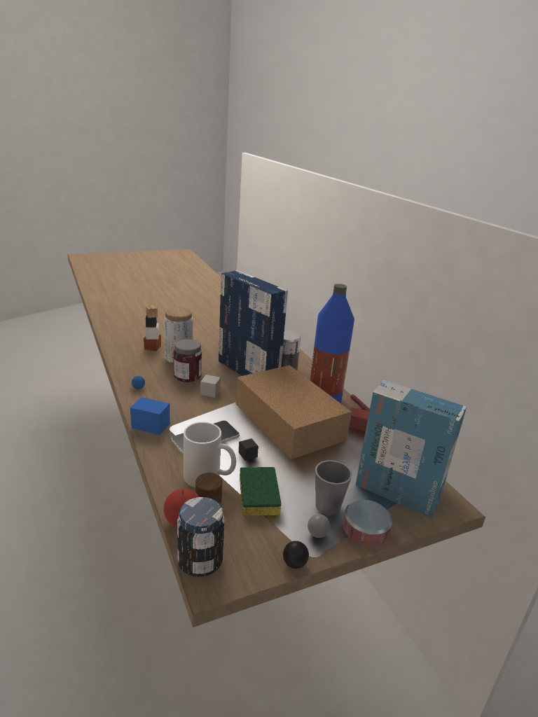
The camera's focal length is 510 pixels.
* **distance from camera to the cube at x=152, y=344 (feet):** 4.9
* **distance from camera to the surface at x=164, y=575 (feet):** 6.1
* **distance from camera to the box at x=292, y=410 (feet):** 3.7
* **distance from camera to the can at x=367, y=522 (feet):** 2.9
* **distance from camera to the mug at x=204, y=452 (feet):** 3.1
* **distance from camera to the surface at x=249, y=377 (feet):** 4.1
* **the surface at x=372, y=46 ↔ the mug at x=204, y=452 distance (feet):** 11.7
